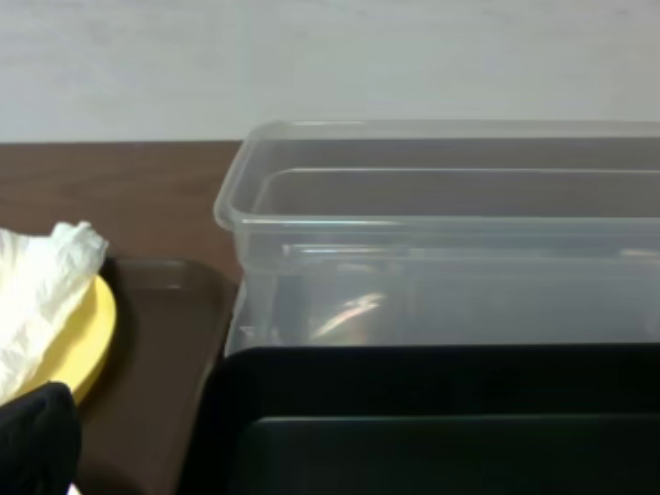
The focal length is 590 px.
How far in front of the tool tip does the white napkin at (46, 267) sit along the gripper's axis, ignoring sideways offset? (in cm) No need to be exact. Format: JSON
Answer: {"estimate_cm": 24}
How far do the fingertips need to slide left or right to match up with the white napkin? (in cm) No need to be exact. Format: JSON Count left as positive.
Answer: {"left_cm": 19}
